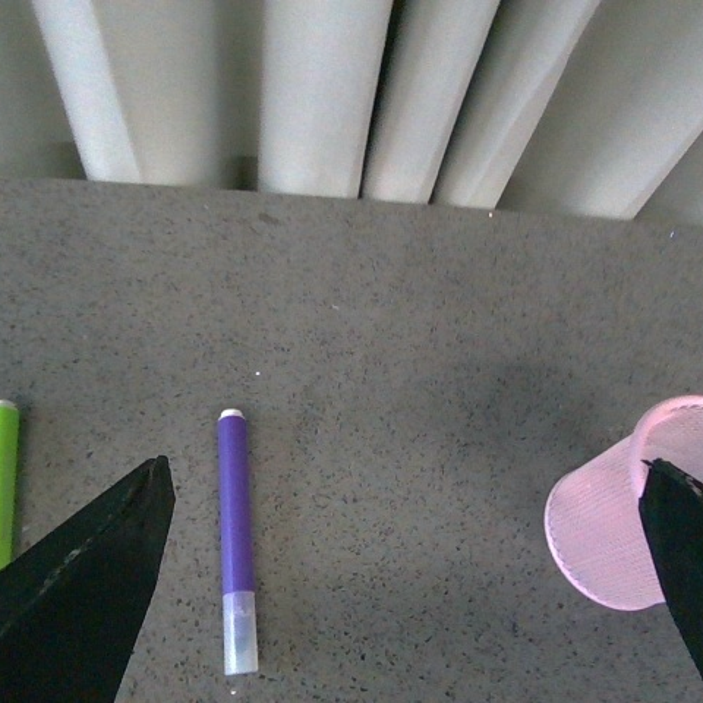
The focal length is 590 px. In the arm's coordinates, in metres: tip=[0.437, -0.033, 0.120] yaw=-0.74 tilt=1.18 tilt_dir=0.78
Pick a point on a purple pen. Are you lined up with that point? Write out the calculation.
Purple pen: pixel (235, 529)
Going straight down, the gripper lands at: (300, 681)
Gap right in the image ≈ -0.039 m
Gap up in the image ≈ 0.065 m
Image right, in the arm's axes = (cos(yaw), sin(yaw)) = (cos(-0.74), sin(-0.74)) = (0.738, -0.674)
Image up, in the arm's axes = (-sin(yaw), cos(yaw)) = (0.674, 0.738)
Move = gap right * image right + gap up * image up = -0.039 * (0.738, -0.674) + 0.065 * (0.674, 0.738) = (0.015, 0.074) m
Goal = tip + move = (0.437, -0.033) + (0.015, 0.074) = (0.452, 0.041) m
Length of the move = sqrt(0.015^2 + 0.074^2) = 0.076 m
Lined up (within 0.02 m)? 0.076 >= 0.02, so no
